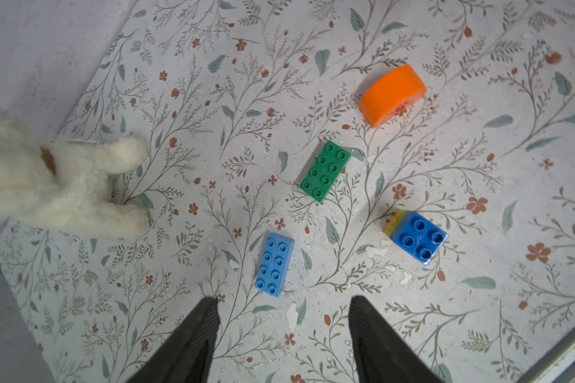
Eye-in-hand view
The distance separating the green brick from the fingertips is 18.3 centimeters.
